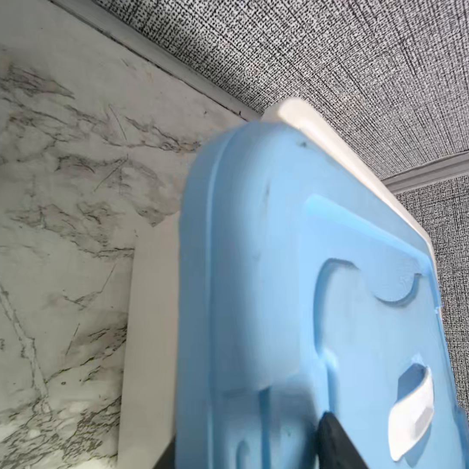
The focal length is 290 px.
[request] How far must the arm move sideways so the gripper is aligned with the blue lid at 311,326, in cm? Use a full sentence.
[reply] The left-right offset of the blue lid at 311,326 with respect to the end effector is 2 cm to the right.
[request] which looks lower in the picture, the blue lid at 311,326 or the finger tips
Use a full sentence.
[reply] In the picture, the finger tips appear lower than the blue lid at 311,326.
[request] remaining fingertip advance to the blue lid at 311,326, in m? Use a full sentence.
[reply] The approach depth from the fingertips to the blue lid at 311,326 is about 0.02 m.
